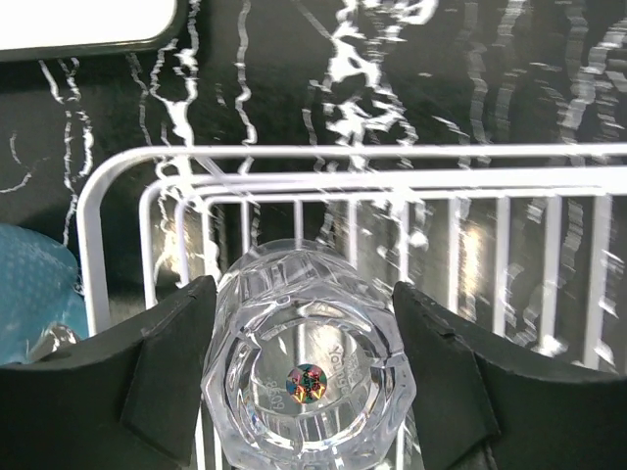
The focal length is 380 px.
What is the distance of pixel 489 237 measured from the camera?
243mm

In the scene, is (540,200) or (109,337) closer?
(109,337)

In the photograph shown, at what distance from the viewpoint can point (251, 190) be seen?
224 mm

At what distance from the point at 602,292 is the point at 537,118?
0.127 meters

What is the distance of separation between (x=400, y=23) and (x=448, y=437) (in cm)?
21.3

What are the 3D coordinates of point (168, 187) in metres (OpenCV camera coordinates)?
(-0.084, -0.029, 0.219)

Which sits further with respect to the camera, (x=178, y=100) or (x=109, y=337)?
(x=178, y=100)

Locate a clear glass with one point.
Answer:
(309,372)

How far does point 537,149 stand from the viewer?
238 mm

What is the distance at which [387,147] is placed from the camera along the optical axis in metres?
0.228

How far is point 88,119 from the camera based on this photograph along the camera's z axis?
0.687 feet

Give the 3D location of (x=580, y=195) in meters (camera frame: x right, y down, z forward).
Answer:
(0.172, -0.028, 0.245)

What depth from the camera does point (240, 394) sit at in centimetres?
11.7

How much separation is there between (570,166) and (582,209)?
29mm

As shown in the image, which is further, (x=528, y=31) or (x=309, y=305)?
(x=528, y=31)

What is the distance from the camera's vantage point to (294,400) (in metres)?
0.120

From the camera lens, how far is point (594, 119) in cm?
23.9

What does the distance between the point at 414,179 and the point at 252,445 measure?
0.566ft
